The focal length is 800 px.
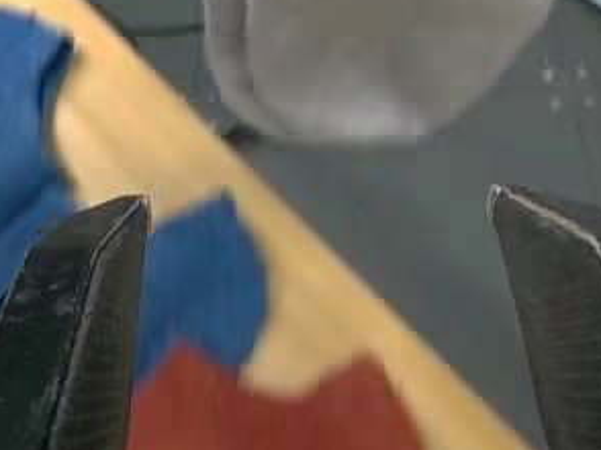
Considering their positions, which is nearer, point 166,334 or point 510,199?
point 510,199

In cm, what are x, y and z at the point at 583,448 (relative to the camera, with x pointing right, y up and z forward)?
(2.7, -2.1, 8.2)

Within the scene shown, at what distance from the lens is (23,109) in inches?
11.62

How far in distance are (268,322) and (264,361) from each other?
0.013 metres

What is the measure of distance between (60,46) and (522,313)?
25.1 cm

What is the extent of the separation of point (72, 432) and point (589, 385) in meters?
0.048

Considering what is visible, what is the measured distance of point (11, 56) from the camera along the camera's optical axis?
305mm

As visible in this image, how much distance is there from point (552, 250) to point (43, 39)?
0.865 feet

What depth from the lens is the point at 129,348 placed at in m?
0.088

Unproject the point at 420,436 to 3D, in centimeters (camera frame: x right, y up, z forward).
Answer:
(3.5, -6.2, 24.6)

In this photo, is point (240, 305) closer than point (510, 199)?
No

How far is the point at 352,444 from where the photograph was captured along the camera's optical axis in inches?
9.66

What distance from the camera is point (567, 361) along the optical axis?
85 mm

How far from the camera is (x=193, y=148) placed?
0.292m

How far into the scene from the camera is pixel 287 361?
25.6 centimetres

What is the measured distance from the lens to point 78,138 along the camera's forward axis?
0.296m

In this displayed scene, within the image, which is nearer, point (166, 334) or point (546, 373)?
point (546, 373)

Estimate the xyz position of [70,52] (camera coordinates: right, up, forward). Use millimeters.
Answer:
(-92, 69, 310)

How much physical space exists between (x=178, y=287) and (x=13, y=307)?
0.196 metres

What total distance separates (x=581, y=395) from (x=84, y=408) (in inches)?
1.87

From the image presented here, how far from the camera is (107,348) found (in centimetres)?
7.7
